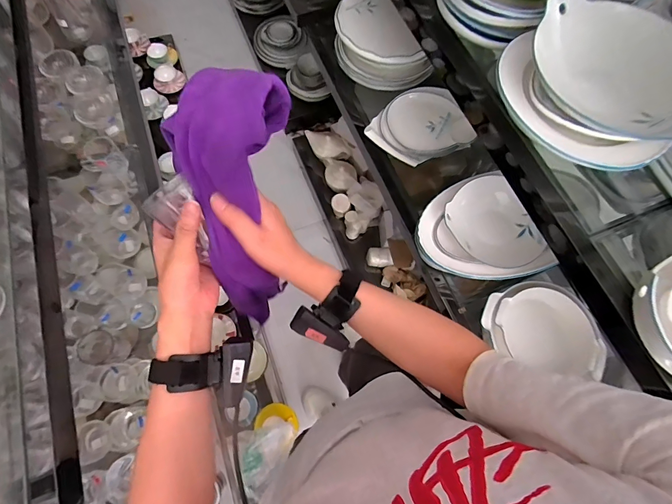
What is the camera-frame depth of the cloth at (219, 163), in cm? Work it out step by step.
Opposite edges: (249, 69), (236, 310)
True size across the line of sight ≈ 25.8 cm
Size in pixels = √((249 − 236)² + (310 − 69)²) = 241 px
Focal length ≈ 350 px
Distance from the camera = focal length × true size ÷ size in pixels = 350 × 25.8 ÷ 241 = 37.5 cm
